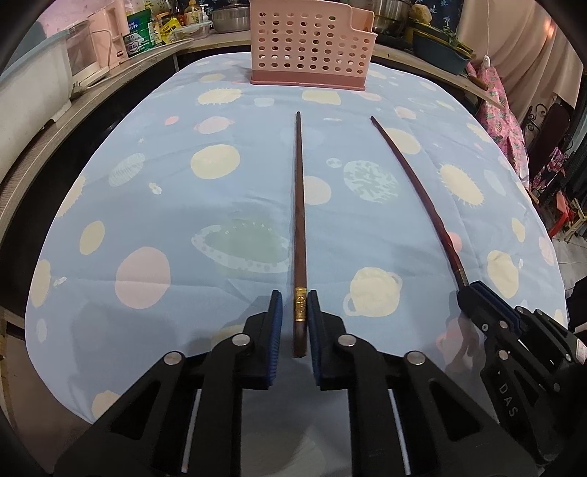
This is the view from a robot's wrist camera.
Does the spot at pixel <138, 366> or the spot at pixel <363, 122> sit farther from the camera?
the spot at pixel <363, 122>
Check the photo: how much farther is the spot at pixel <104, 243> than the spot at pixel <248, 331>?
5.0 centimetres
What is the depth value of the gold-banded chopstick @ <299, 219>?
15.6 centimetres
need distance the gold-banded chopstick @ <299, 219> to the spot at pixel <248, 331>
8.9 centimetres
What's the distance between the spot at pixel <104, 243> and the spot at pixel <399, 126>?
33.9 centimetres
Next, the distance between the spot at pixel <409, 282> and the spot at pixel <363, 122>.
19.1 centimetres
